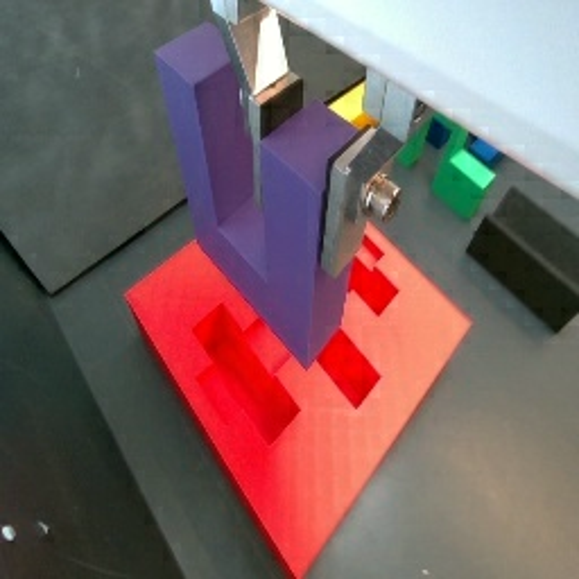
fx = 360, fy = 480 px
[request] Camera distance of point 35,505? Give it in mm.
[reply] 194
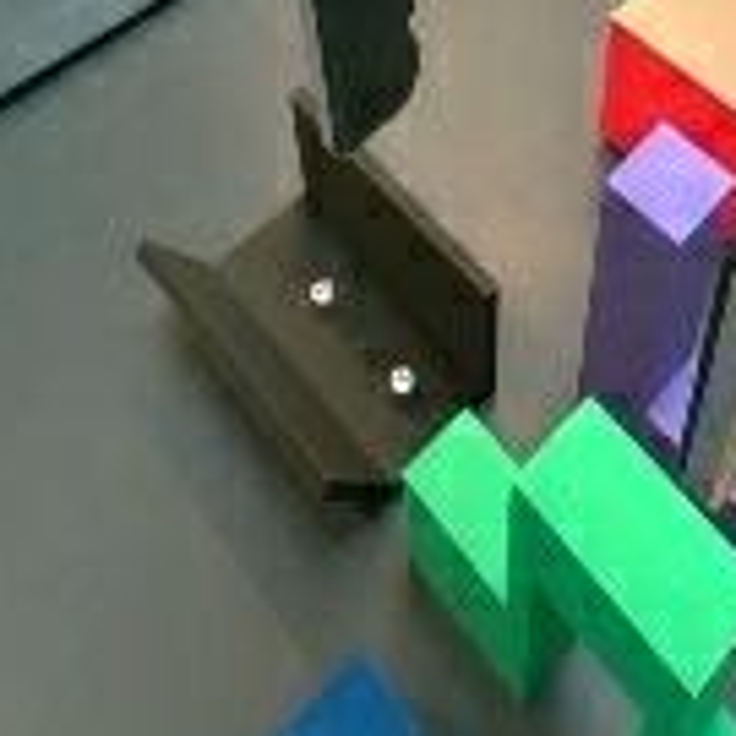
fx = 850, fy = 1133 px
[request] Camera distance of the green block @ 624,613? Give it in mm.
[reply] 194
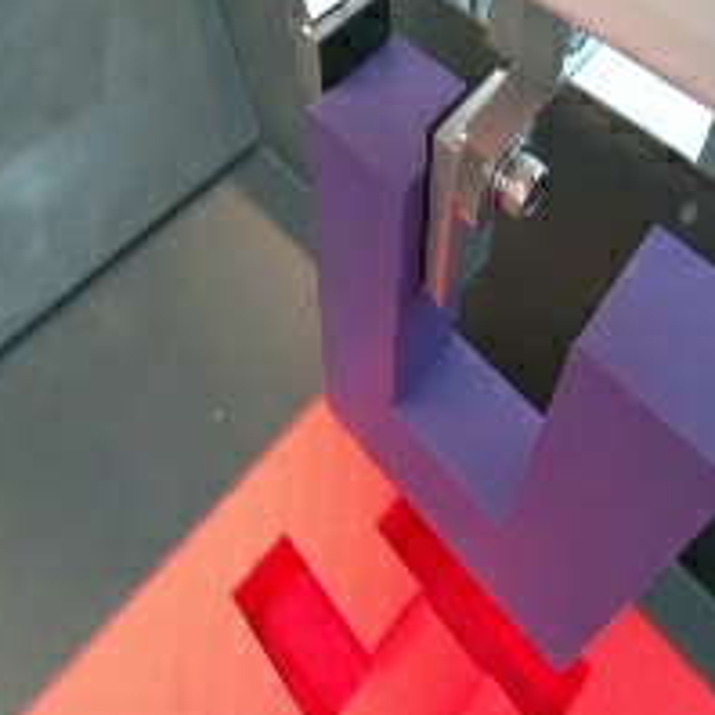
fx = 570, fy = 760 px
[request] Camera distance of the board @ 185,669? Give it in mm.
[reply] 261
